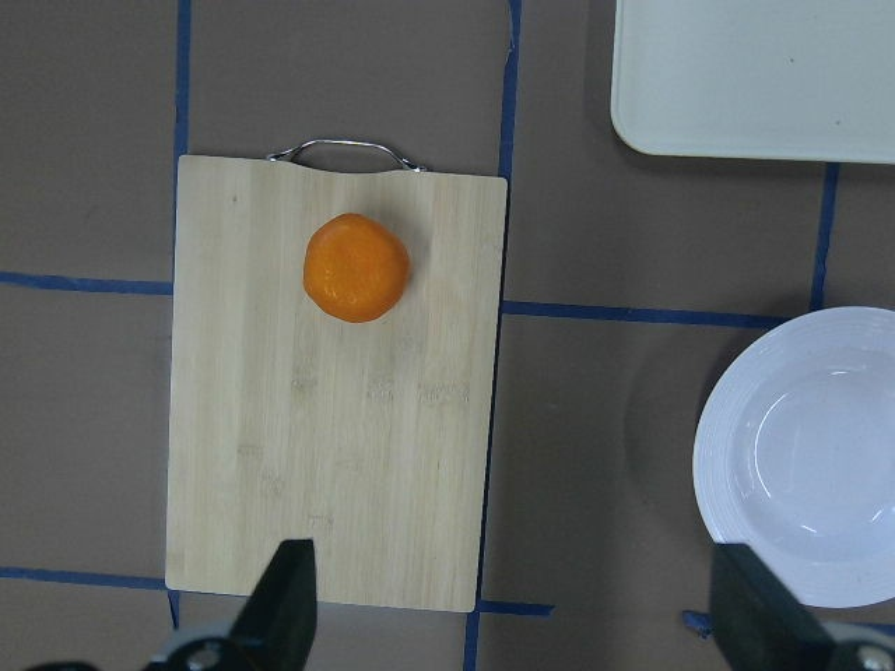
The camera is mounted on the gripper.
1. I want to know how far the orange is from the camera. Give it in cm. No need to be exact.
42
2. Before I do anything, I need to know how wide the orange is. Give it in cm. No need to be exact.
7
